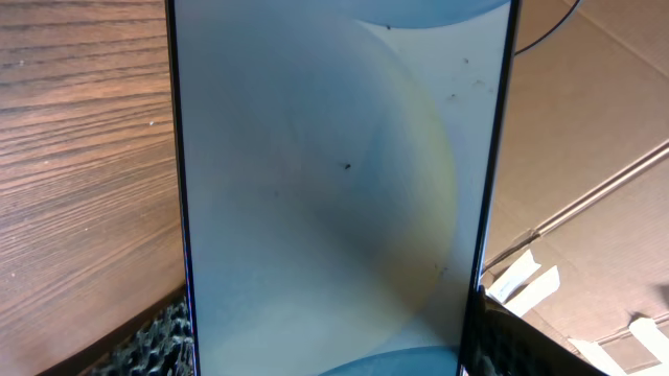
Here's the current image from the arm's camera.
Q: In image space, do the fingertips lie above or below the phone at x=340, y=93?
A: below
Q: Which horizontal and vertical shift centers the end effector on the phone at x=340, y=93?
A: 0.2 cm right, 5.8 cm up
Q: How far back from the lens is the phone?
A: 7.3 cm
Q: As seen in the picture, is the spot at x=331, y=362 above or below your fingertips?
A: below
